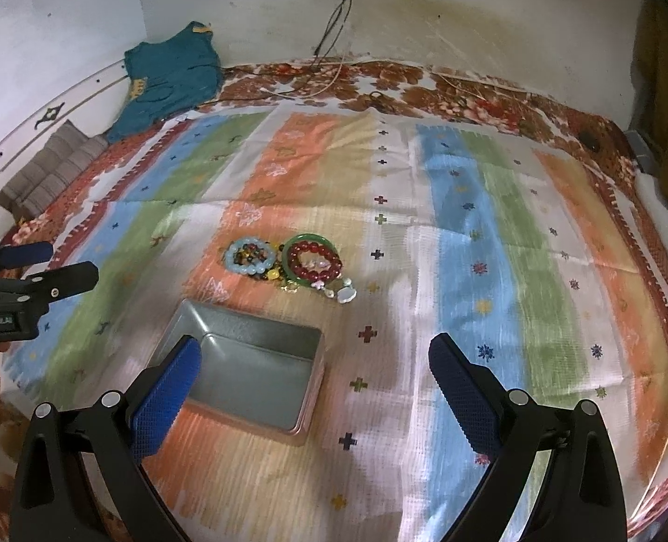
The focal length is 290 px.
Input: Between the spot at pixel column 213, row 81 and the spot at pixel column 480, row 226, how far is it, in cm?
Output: 95.4
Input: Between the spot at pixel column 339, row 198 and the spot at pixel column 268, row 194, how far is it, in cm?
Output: 11.8
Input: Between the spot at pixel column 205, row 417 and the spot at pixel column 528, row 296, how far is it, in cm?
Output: 40.7
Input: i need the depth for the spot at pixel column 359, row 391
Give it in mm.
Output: 249
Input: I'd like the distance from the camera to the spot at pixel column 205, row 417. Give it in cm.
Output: 23.2
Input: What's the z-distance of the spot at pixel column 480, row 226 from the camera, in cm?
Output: 38.8
